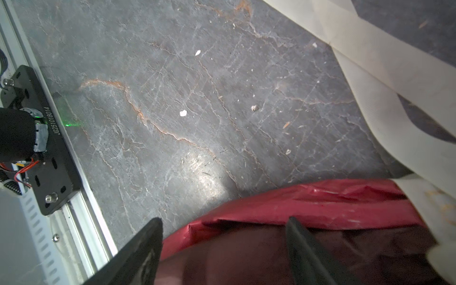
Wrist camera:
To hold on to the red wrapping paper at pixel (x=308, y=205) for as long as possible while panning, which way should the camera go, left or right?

right

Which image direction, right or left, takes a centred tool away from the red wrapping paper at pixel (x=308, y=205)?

left

